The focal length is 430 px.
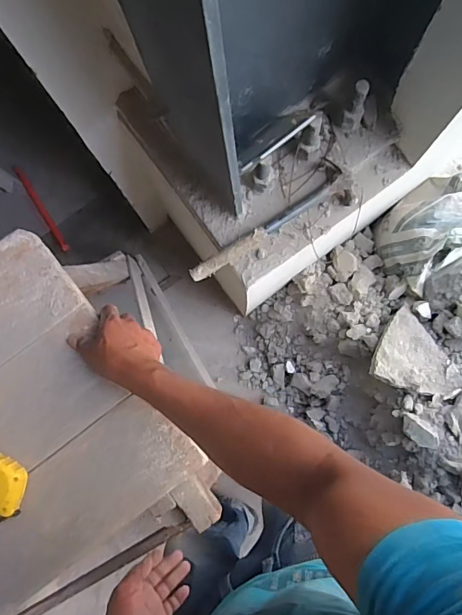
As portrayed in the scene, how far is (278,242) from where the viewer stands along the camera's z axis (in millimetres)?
817

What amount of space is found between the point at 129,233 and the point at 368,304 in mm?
759

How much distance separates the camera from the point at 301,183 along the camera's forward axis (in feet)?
2.61

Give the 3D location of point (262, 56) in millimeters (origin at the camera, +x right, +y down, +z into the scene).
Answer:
(44, -335, 618)

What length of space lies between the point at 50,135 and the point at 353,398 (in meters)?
1.29

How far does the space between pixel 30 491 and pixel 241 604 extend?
0.31 meters

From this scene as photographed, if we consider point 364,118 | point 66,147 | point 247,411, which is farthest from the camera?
point 66,147

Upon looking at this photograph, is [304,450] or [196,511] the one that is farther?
[196,511]

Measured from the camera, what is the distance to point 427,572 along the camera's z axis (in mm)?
210

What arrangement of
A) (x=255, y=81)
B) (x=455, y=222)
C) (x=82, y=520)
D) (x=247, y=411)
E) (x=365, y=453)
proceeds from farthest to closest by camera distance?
(x=365, y=453), (x=455, y=222), (x=255, y=81), (x=82, y=520), (x=247, y=411)

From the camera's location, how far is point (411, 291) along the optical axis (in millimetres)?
1161

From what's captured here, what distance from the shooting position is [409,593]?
20.8 cm

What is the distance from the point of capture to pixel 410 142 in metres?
0.78

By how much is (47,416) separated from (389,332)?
0.83 metres

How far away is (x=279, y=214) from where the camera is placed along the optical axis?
79.4cm

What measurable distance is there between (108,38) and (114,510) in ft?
2.21

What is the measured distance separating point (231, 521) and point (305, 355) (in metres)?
0.51

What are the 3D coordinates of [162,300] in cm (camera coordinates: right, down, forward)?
(-20.2, -1.8, 128.9)

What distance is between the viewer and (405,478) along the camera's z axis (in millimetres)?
1050

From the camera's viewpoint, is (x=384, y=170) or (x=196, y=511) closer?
(x=196, y=511)

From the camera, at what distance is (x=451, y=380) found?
1069 millimetres

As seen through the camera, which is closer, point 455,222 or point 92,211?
point 455,222

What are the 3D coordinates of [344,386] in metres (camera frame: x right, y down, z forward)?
(0.330, 0.231, 1.225)
